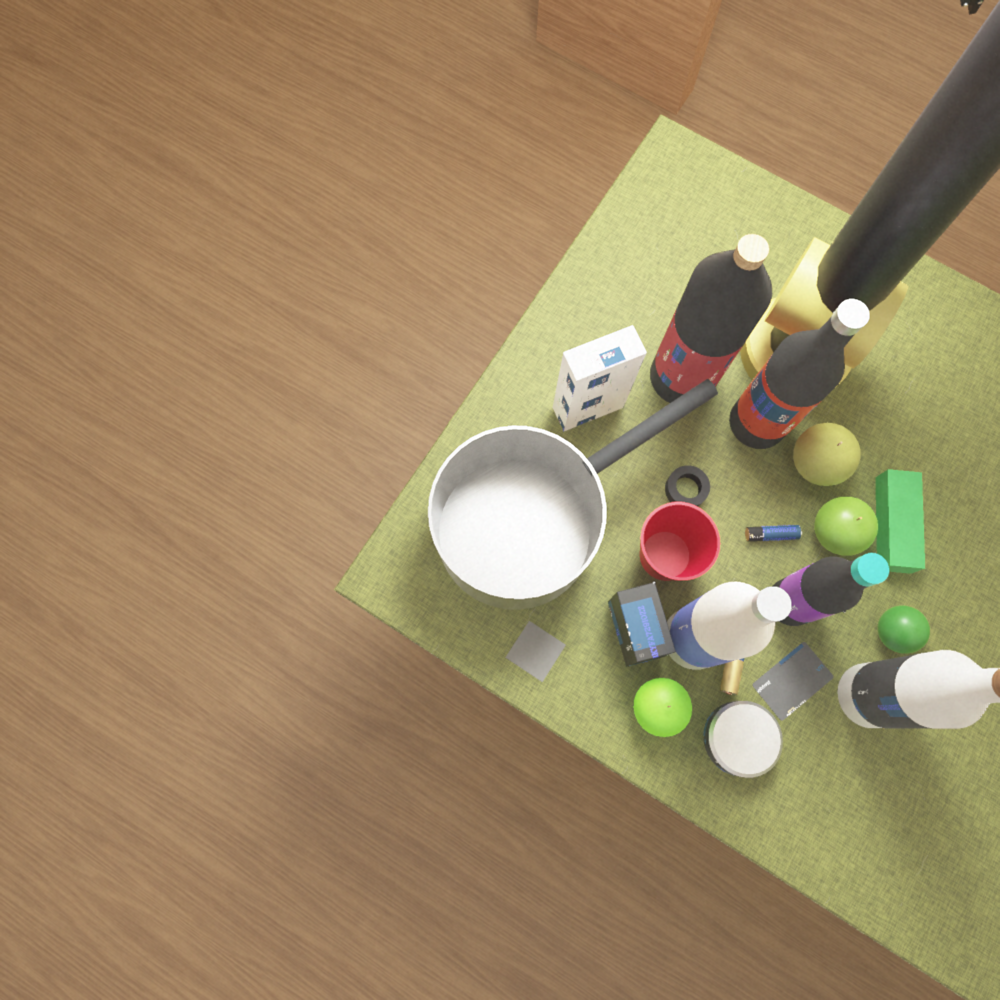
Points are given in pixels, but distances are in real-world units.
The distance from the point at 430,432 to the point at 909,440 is 3.1 ft.
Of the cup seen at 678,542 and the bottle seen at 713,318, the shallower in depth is the bottle.
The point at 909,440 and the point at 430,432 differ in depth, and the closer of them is the point at 909,440.
